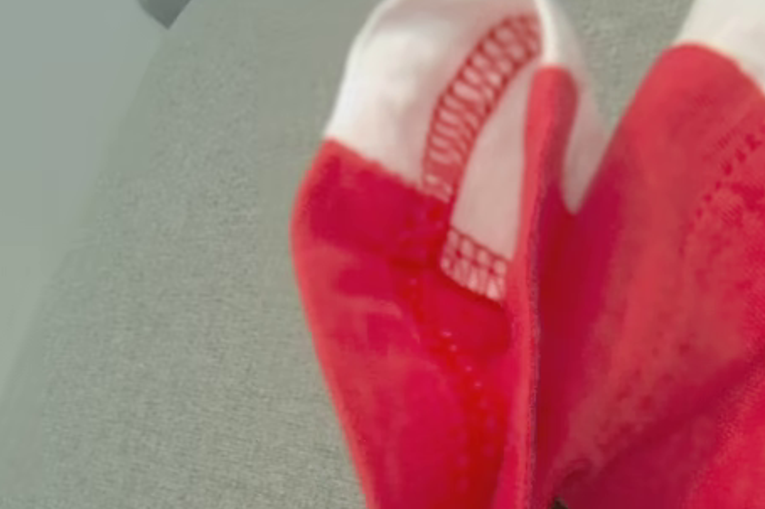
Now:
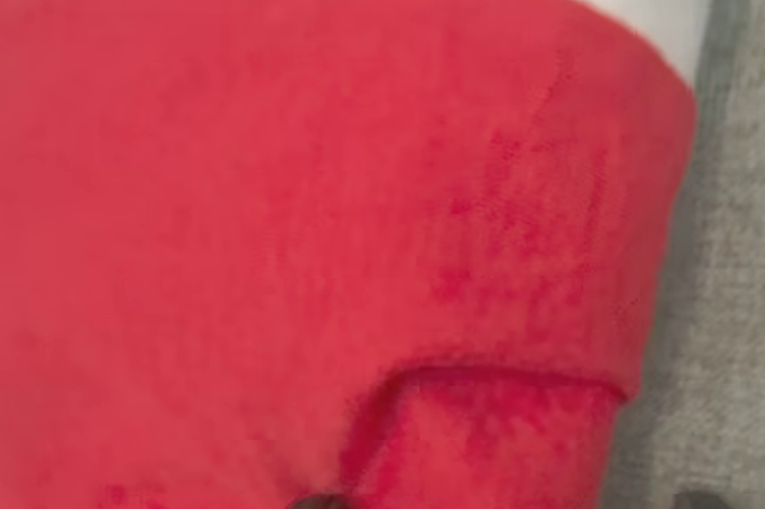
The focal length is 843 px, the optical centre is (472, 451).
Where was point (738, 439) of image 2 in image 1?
out of view
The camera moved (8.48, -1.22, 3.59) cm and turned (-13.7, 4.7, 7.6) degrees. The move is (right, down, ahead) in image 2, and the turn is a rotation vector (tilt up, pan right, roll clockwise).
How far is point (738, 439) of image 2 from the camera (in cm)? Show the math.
Match in image 1: out of view, so can't triangulate
Depth ~ 10.3 cm
